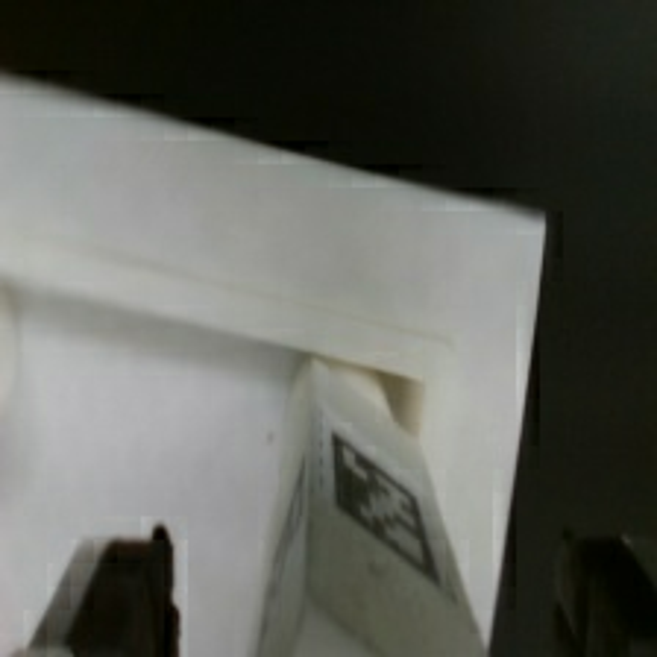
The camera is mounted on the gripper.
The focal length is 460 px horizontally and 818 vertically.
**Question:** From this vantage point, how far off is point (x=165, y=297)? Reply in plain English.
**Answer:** From the lens, point (x=165, y=297) is about 4.8 inches away.

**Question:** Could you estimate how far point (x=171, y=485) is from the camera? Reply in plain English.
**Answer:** The image puts point (x=171, y=485) at a depth of 5.8 inches.

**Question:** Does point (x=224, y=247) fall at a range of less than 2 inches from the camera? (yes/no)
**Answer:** No

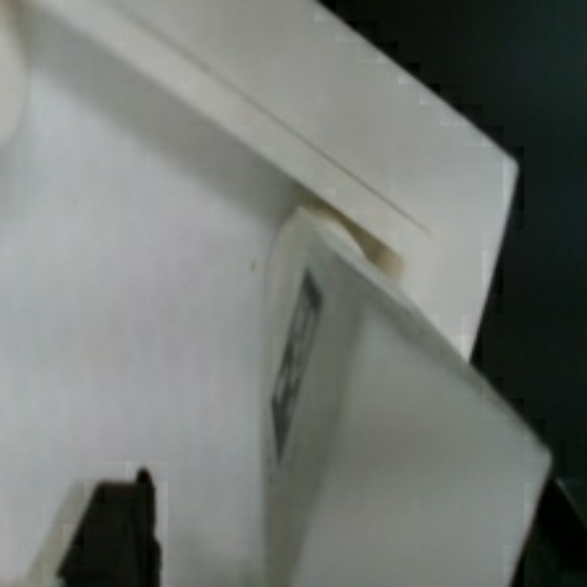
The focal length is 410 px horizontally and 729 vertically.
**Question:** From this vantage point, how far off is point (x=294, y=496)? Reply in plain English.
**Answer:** From the lens, point (x=294, y=496) is about 2.7 inches away.

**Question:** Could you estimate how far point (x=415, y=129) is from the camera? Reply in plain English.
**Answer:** The image puts point (x=415, y=129) at a depth of 4.6 inches.

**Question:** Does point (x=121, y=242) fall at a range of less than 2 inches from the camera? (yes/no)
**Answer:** No

